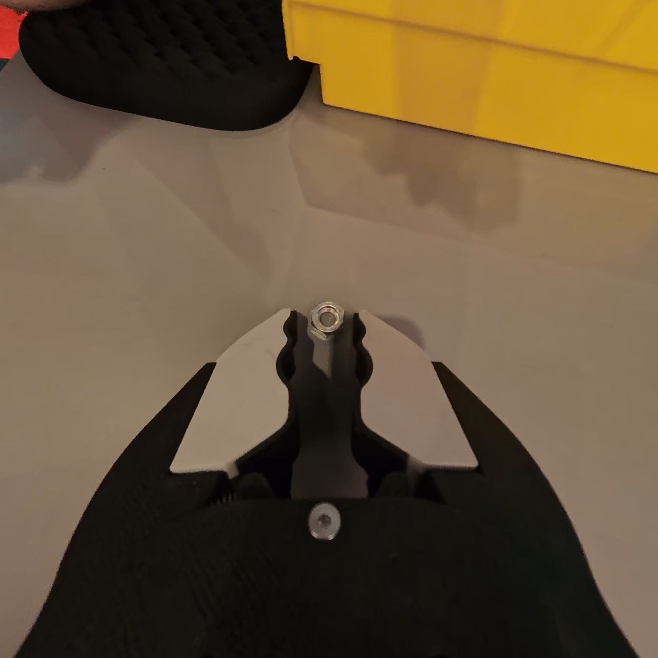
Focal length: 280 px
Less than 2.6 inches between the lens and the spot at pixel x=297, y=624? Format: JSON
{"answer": true}

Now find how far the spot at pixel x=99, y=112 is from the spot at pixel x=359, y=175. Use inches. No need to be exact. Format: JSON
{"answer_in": 7}

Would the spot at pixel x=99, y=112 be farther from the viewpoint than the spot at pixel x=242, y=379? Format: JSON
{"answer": true}

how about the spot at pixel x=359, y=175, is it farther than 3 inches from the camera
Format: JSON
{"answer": true}

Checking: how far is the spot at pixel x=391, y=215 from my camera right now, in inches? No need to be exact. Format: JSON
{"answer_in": 7}

